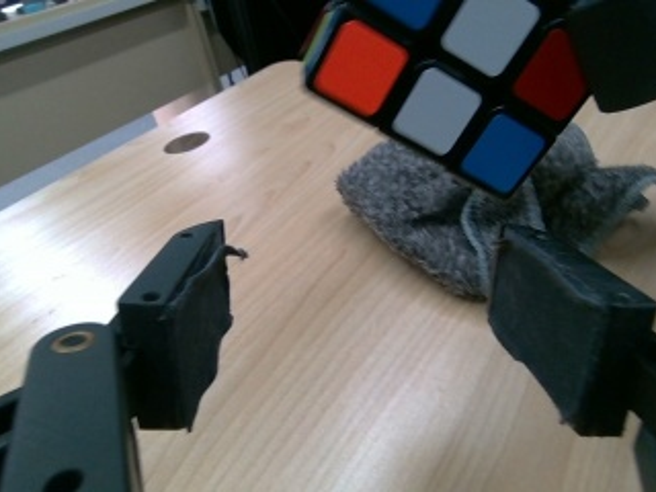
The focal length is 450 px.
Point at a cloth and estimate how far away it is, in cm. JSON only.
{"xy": [454, 216], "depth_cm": 22.9}
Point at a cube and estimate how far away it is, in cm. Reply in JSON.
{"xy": [449, 78], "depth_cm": 13.6}
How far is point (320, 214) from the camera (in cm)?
30.7
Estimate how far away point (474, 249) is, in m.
0.214
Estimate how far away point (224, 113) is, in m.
0.516
